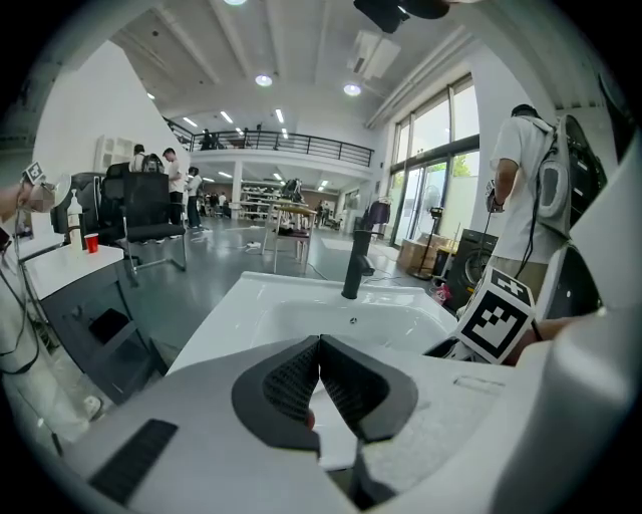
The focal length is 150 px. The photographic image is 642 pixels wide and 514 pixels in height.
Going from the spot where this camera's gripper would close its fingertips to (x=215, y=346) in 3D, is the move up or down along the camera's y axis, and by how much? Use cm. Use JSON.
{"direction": "down", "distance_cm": 8.4}

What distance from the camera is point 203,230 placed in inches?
113.98

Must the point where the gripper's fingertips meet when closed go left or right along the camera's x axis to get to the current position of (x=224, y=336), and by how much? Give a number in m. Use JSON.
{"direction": "left", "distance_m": 0.170}

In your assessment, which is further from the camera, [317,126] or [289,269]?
[317,126]

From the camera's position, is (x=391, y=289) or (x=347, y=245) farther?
(x=347, y=245)

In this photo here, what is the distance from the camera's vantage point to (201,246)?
6.446 ft

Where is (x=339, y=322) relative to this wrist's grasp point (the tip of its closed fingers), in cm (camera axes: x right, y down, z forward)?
(3.7, 10.3, 24.2)

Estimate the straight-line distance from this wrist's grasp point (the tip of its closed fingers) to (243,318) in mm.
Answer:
231

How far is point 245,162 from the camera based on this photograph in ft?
15.008

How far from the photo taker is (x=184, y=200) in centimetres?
273.6

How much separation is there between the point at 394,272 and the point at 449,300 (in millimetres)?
976

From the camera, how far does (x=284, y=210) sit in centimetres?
134.8

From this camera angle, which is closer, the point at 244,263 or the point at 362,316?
the point at 362,316

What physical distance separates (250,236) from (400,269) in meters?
2.921

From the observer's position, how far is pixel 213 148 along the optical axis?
173.13 inches

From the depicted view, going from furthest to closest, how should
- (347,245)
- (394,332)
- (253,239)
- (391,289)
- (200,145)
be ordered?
1. (200,145)
2. (347,245)
3. (253,239)
4. (391,289)
5. (394,332)

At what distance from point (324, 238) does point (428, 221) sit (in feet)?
8.304

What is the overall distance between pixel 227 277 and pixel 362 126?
21.434ft

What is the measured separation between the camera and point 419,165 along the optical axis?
305.0 centimetres

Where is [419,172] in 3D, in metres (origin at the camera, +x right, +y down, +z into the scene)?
(2.477, -2.172, 3.116)

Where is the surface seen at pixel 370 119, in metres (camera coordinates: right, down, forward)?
(1.760, -4.919, 4.132)

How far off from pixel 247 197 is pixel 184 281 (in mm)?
4997

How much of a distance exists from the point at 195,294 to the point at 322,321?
1169mm

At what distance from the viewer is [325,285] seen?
0.435 metres

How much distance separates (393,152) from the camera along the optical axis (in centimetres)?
410.4

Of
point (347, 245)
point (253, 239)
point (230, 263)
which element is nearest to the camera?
point (230, 263)

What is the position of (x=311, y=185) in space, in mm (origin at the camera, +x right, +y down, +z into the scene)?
(-376, -2928, 5697)
